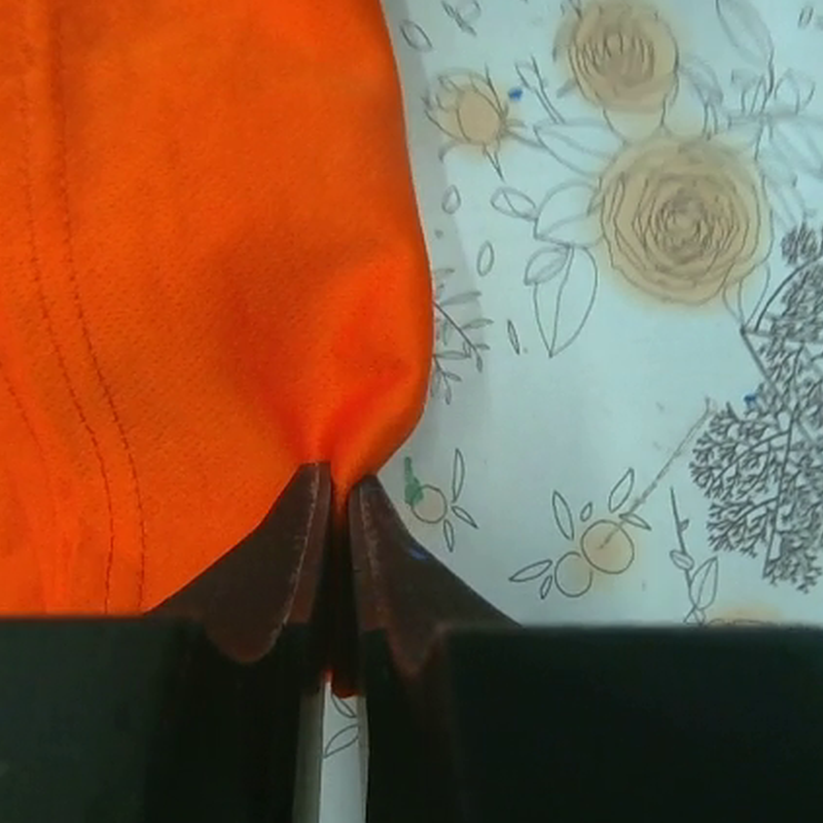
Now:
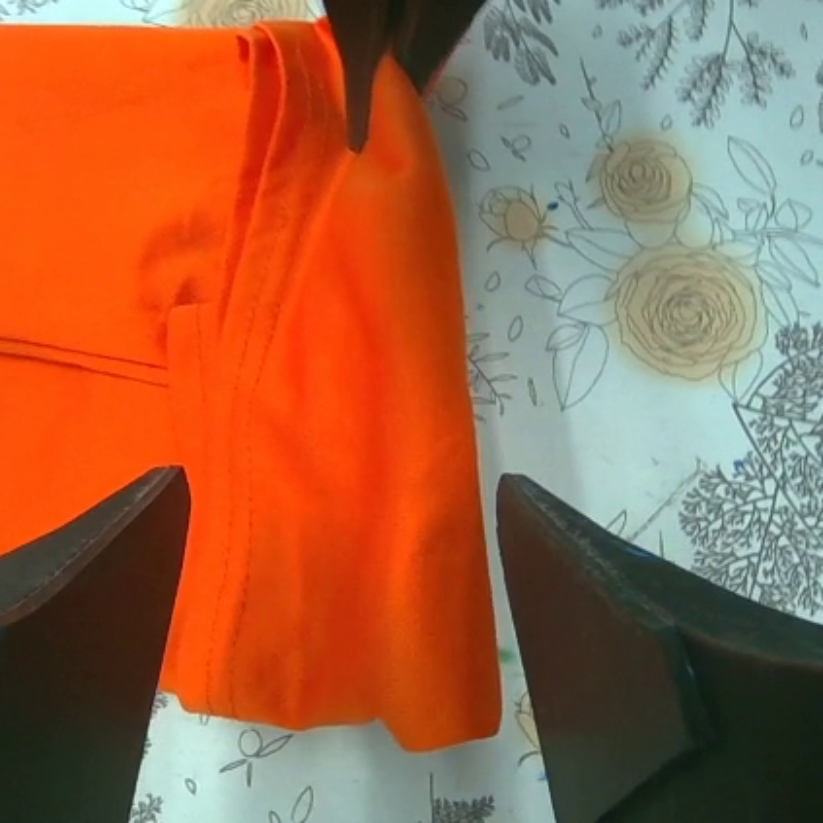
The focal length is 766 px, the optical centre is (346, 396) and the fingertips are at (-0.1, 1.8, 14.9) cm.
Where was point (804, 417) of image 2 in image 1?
[816, 336]
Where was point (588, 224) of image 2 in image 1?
[560, 116]
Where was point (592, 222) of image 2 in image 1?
[565, 113]
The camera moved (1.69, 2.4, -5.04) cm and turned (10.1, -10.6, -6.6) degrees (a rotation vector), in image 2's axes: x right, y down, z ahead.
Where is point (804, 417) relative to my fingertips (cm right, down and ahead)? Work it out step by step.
Same point in image 1: (816, 336)
Lens distortion: small
Corrected for the turn = (816, 336) rotated by (-10.1, 10.6, 6.6) degrees = (1041, 545)
Parallax in x = 1041 - 804 = 237 px
Pixels from centre = 1041 - 346 = 695 px
Depth = (focal length · move right - pixels from centre · move ahead) / parallax = (766 · 1.69 - 695 · (-5.04)) / 237 = (1294.54 - (-3502.8)) / 237 = 4797.34 / 237 = 20.2 cm
Right of the camera = (x - centre x) · depth / focal length = (804 - 346) · 20.2 / 766 = 12.1 cm
Down from the camera = (y - centre y) · depth / focal length = (417 - 396) · 20.2 / 766 = 0.6 cm
Offset = (right, down, depth) - fingertips = (12.1, 0.6, 20.2) - (-0.1, 1.8, 14.9) = (12.2, -1.2, 5.3) cm
Would the fingertips close on that exact spot? no
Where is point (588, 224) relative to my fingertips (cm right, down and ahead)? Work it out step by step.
Same point in image 1: (560, 116)
Lens distortion: small
Corrected for the turn = (560, 116) rotated by (-10.1, 10.6, 6.6) degrees = (734, 281)
Parallax in x = 734 - 588 = 146 px
Pixels from centre = 734 - 346 = 388 px
Depth = (focal length · move right - pixels from centre · move ahead) / parallax = (766 · 1.69 - 388 · (-5.04)) / 146 = (1294.54 - (-1955.52)) / 146 = 3250.06 / 146 = 22.3 cm
Right of the camera = (x - centre x) · depth / focal length = (588 - 346) · 22.3 / 766 = 7.0 cm
Down from the camera = (y - centre y) · depth / focal length = (224 - 396) · 22.3 / 766 = -5.0 cm
Offset = (right, down, depth) - fingertips = (7.0, -5.0, 22.3) - (-0.1, 1.8, 14.9) = (7.1, -6.8, 7.4) cm
Would the fingertips close on that exact spot? no
